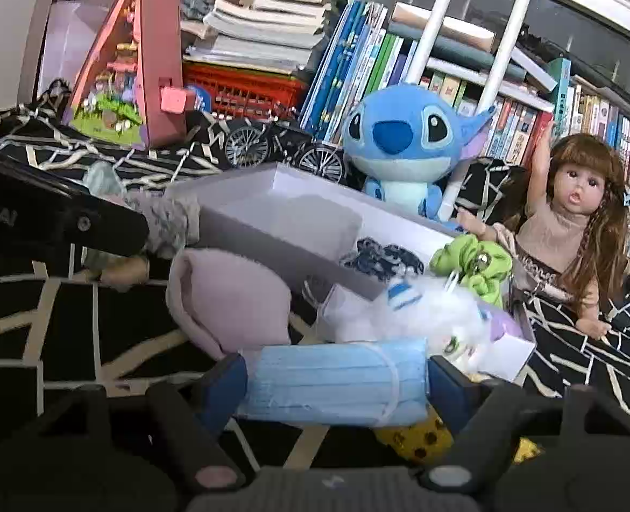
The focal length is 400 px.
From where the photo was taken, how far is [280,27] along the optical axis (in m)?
0.517

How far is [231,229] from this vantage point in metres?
0.278

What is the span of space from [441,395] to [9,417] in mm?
167

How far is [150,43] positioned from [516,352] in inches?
21.80

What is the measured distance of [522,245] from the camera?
1.505ft

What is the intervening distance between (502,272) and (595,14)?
0.659 metres

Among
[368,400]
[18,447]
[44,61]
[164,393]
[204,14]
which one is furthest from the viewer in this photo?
[204,14]

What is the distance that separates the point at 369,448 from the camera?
169mm

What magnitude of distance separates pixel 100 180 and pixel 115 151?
0.937 ft

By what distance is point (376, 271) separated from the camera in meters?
0.278

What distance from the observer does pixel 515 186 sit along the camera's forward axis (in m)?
0.491

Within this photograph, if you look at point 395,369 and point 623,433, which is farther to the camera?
point 395,369

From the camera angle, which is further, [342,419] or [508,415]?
[342,419]

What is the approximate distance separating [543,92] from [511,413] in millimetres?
585

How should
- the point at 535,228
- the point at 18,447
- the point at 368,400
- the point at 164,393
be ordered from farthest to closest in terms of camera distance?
the point at 535,228 → the point at 368,400 → the point at 164,393 → the point at 18,447

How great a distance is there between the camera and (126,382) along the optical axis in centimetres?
16.3

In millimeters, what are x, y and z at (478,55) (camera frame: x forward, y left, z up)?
(492, -232, 292)

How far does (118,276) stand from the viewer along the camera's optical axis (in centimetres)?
22.2

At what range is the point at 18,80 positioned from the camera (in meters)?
0.445

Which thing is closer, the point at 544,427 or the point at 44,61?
the point at 544,427

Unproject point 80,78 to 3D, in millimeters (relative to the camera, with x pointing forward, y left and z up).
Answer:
(481, 351, 265)

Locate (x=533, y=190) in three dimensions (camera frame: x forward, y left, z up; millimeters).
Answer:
(442, -272, 83)

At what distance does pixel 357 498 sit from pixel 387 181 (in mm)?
446
